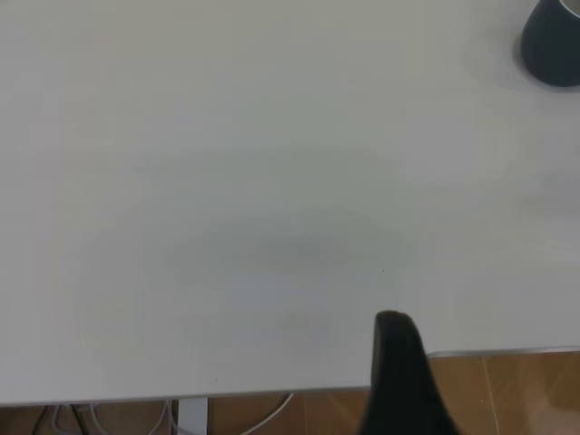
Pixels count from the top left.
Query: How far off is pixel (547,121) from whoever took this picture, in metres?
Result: 0.533
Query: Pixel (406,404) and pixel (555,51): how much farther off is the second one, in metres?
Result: 0.434
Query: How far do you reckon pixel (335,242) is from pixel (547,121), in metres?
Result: 0.242
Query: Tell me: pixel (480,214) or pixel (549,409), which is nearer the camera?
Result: pixel (480,214)
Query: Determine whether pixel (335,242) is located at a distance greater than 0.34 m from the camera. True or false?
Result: true
